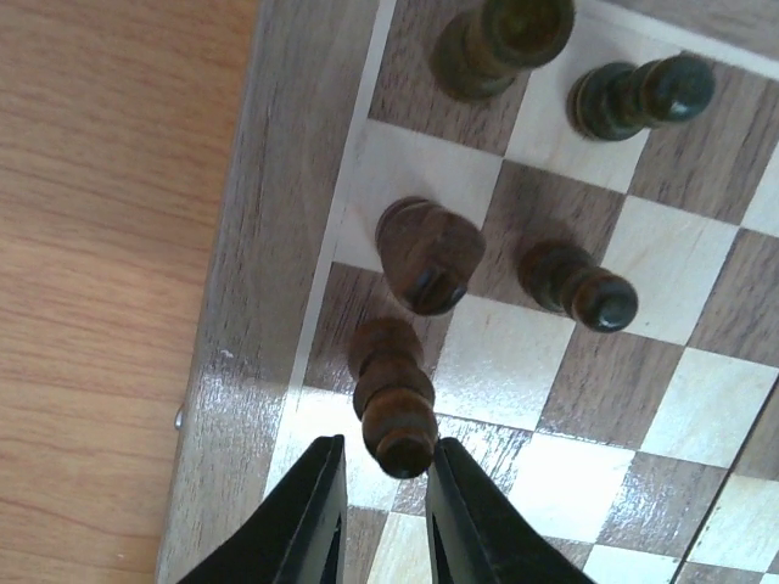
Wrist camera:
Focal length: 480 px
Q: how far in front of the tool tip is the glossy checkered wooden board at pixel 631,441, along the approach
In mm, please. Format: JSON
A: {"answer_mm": 24}
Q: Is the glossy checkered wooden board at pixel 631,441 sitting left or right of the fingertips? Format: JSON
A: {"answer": "right"}
